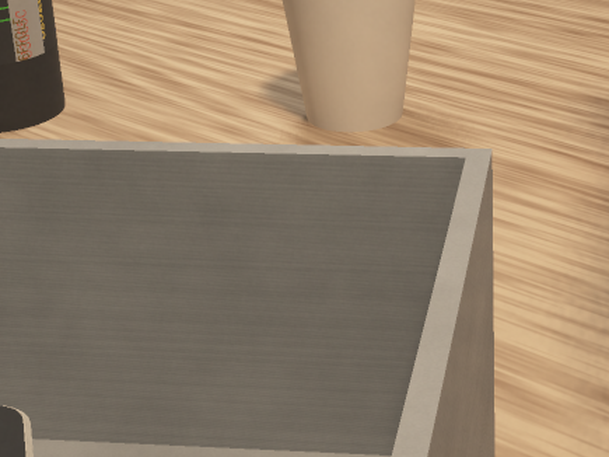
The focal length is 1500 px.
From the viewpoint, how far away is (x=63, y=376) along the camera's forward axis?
0.56m

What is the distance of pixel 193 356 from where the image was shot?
1.775ft

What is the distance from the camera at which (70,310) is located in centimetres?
54.3

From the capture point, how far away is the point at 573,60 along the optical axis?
93.2 cm

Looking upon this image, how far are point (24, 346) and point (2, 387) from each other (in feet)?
0.07

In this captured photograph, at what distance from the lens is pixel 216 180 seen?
509mm

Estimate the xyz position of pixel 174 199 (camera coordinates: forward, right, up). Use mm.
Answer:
(516, -44, 10)

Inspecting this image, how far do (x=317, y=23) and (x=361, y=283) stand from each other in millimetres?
324

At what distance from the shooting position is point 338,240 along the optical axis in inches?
20.09

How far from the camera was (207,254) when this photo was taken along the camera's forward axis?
1.713 feet

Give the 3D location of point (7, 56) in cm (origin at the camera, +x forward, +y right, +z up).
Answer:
(85.6, -16.6, 9.6)

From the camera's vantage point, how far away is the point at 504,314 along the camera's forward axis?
63.9 centimetres
